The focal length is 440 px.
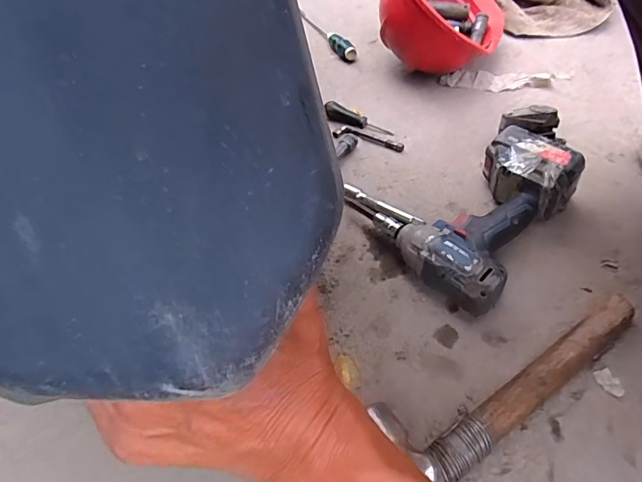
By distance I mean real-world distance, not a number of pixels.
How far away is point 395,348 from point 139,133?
40.3 centimetres

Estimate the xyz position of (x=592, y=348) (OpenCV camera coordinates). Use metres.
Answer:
(0.268, 0.106, 0.418)

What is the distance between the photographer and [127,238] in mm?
120

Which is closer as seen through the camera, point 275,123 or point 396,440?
point 275,123

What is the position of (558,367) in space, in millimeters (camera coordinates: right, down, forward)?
(225, 120, 405)

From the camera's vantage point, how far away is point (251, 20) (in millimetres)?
127

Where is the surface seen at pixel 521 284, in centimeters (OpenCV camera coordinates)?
(23.5, 5.0, 50.0)

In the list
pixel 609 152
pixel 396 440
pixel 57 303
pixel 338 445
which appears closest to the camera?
pixel 57 303

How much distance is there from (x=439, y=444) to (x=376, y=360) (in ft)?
0.360

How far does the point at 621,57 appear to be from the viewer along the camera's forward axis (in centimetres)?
75.3

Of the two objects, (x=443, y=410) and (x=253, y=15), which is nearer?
(x=253, y=15)

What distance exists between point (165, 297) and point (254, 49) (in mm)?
74

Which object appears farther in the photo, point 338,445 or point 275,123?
point 338,445

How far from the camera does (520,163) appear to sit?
0.519m

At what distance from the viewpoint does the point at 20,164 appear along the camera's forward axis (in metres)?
0.110

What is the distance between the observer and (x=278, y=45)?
133 mm

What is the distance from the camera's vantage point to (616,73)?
0.733 meters

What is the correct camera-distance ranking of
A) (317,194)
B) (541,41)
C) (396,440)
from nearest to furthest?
(317,194) → (396,440) → (541,41)

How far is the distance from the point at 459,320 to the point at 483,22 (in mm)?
570

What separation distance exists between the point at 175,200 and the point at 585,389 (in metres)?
0.444

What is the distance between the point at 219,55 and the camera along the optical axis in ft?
0.406

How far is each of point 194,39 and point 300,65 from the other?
3.3cm

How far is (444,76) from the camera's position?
2.557ft
